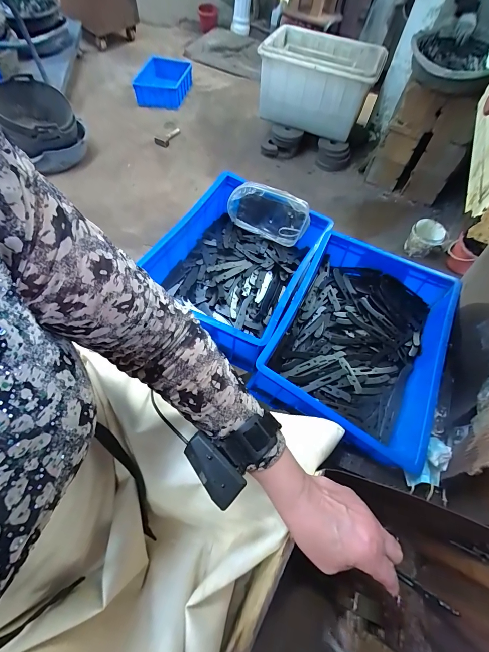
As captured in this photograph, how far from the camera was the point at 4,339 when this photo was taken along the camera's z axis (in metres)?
0.182

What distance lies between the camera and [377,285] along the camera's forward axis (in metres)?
0.687

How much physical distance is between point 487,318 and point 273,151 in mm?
1874

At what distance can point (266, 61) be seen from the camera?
76.09 inches

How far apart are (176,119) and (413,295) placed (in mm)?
2049

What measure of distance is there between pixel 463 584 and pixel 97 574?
44.2 cm

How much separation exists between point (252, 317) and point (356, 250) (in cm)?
29.2

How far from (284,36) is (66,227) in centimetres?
221.8

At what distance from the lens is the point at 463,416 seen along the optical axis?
474mm

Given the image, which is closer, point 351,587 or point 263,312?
point 351,587

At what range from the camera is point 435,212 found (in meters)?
1.816

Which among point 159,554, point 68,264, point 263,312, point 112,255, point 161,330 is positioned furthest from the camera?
point 263,312

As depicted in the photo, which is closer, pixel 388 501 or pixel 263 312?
pixel 388 501

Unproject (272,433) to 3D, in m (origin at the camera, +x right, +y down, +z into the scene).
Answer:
(0.029, 0.111, 0.306)

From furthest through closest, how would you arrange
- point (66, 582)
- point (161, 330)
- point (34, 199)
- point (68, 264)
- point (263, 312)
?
point (263, 312) → point (66, 582) → point (161, 330) → point (68, 264) → point (34, 199)

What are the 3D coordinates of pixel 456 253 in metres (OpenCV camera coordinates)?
(1.173, -0.399, 1.647)

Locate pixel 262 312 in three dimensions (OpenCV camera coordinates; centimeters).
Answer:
(4.0, -3.0, 66.0)

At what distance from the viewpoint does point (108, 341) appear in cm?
26.0

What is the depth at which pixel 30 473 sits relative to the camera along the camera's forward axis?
196mm

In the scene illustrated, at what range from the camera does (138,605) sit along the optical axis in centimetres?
36.4

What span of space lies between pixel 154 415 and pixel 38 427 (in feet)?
0.587

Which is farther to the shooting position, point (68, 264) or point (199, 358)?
point (199, 358)

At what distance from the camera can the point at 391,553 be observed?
0.977 ft
